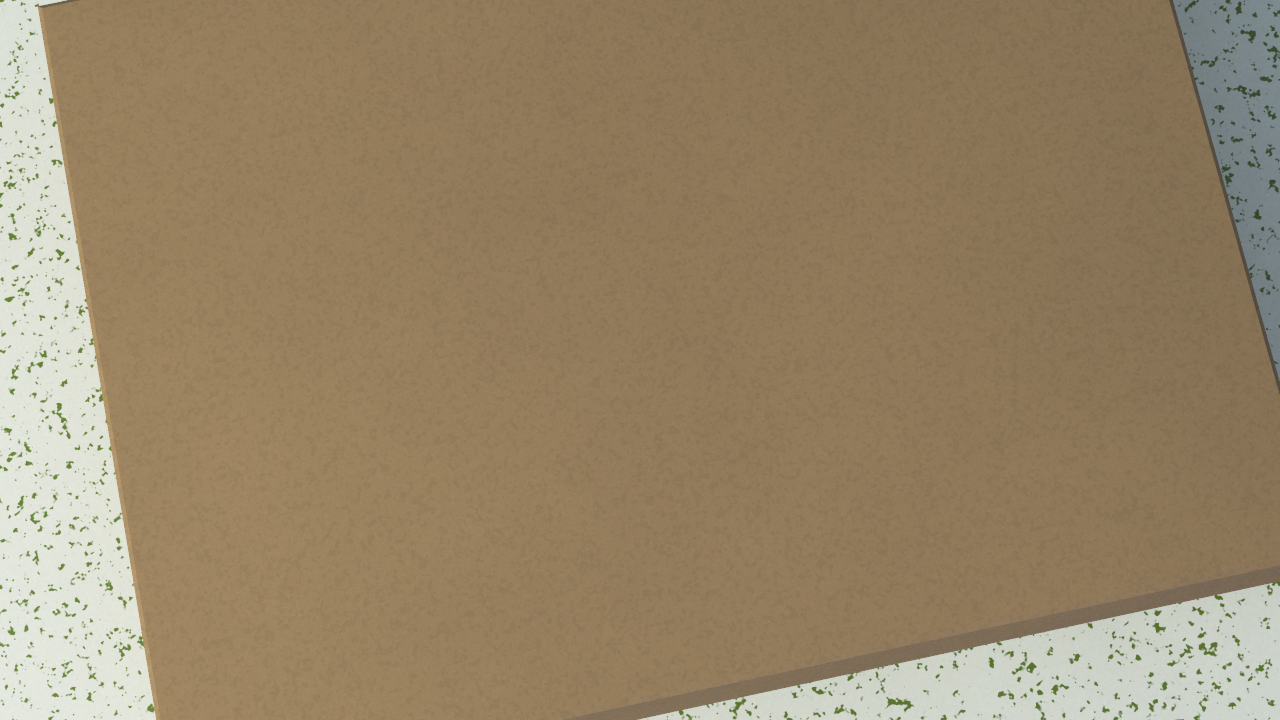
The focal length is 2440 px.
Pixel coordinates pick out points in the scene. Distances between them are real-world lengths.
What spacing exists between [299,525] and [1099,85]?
0.141 m

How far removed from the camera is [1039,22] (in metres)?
0.384

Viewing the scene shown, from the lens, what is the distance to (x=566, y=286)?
375 mm

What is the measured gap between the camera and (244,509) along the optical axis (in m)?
0.368

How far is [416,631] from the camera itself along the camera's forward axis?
1.192ft

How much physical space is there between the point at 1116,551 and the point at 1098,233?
0.049 meters

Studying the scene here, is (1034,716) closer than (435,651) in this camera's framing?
No

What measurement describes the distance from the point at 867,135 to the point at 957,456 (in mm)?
52

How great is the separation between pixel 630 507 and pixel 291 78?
0.087 meters

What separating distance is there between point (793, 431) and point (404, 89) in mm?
81

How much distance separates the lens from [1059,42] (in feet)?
1.257

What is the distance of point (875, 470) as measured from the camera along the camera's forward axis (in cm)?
36.8

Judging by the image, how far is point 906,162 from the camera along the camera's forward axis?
0.379 meters

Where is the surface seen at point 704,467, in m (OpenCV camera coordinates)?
(0.010, 0.016, 0.368)

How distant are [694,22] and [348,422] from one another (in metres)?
0.083

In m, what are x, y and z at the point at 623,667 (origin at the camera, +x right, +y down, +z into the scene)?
(-0.002, 0.046, 0.362)

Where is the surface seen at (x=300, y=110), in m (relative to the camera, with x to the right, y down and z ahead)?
(-0.053, -0.039, 0.382)

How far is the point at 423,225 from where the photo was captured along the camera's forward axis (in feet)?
1.239

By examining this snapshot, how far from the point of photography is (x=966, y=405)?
370 mm
